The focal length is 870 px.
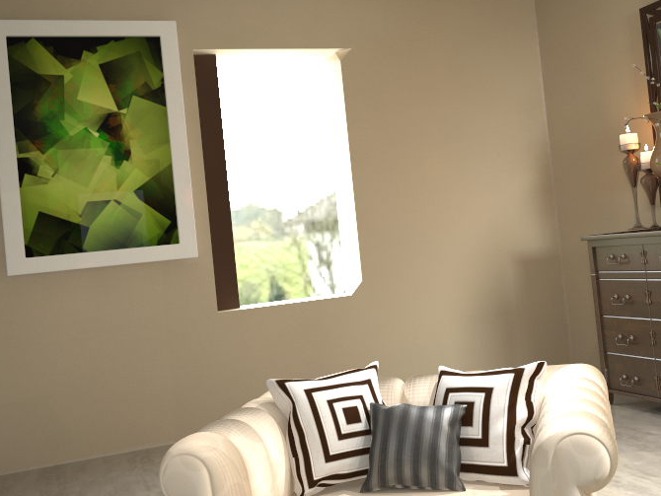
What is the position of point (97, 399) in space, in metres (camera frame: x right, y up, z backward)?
(-1.10, -0.72, -4.26)

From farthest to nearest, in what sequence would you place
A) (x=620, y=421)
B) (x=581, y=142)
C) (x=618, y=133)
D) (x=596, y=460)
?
(x=581, y=142), (x=618, y=133), (x=620, y=421), (x=596, y=460)

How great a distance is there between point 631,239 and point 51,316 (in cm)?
269

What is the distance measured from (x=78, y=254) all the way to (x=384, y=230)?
5.18 feet

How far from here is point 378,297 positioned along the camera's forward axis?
4735mm

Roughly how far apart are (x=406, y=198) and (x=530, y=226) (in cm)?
80

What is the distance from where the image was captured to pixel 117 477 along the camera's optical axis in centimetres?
381

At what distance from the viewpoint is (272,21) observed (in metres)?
4.59

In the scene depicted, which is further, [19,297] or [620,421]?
[19,297]

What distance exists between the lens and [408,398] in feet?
6.79

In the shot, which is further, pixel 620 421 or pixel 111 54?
pixel 111 54

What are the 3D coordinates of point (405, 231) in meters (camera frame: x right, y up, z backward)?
(0.42, 0.09, -4.80)

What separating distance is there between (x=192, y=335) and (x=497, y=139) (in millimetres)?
2049

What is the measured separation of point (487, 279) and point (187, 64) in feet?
6.65

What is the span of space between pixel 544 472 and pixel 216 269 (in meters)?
3.24

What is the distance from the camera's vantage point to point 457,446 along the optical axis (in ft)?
6.03

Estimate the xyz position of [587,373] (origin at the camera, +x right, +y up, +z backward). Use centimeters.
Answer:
(57, -28, -192)

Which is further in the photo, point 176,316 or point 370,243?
point 370,243

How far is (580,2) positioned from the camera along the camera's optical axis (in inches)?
185

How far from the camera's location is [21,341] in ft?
13.7

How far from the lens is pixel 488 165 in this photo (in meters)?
4.98

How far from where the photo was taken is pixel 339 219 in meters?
4.95

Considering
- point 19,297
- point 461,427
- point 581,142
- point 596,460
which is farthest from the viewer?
point 581,142
